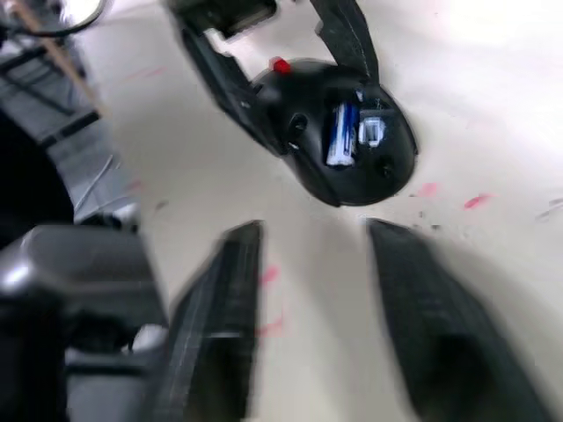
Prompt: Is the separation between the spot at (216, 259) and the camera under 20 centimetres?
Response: Yes

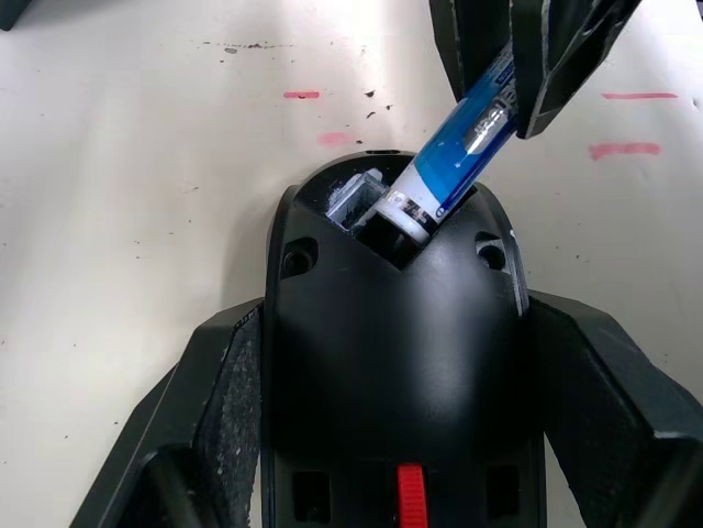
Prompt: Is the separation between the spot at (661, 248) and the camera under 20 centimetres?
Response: Yes

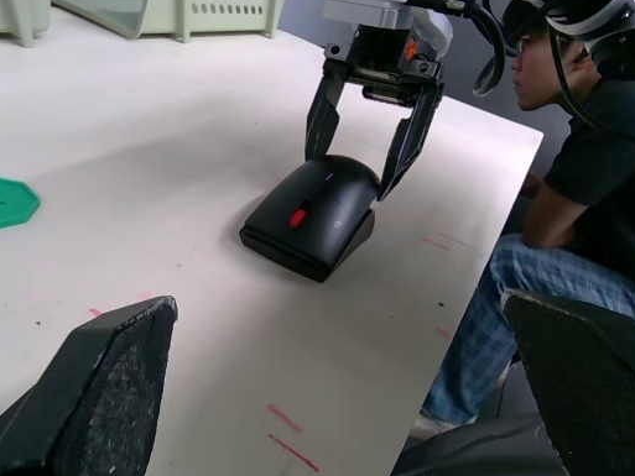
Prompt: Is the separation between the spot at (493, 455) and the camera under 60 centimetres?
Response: Yes

